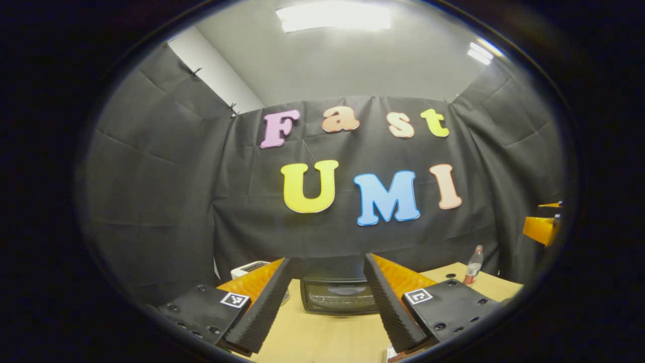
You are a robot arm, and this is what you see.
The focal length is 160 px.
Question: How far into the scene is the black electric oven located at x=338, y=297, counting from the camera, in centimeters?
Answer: 41 cm.

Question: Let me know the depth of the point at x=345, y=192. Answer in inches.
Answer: 36 in.

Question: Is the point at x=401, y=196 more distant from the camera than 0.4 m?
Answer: Yep.

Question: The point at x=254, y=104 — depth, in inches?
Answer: 93 in.

